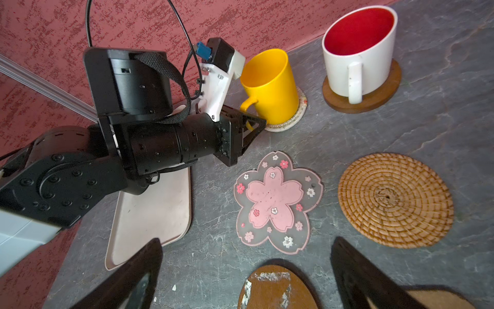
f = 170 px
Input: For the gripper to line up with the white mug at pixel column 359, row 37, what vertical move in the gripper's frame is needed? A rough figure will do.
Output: up: 112 millimetres
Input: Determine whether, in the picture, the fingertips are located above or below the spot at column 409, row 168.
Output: below
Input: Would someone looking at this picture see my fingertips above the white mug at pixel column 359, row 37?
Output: no
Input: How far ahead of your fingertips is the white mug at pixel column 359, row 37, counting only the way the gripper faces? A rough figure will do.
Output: 244 millimetres
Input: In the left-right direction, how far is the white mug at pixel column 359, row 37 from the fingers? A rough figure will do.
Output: right: 180 millimetres
